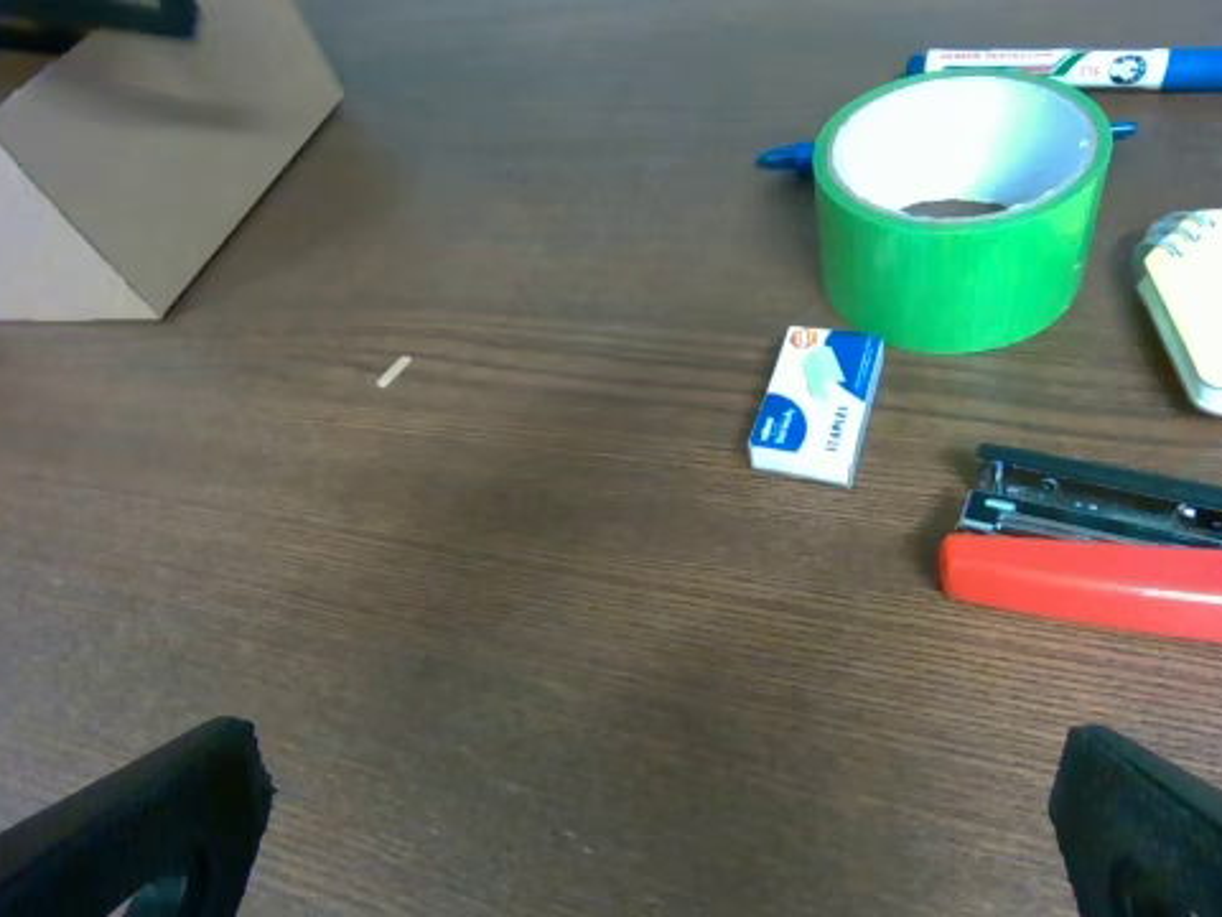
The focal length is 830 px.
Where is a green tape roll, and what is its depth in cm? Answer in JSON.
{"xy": [955, 284], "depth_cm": 25.2}
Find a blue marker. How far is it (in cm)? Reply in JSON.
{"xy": [1159, 67], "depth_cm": 32.5}
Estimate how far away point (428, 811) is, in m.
0.22
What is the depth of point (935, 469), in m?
0.25
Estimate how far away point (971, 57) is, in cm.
35.5
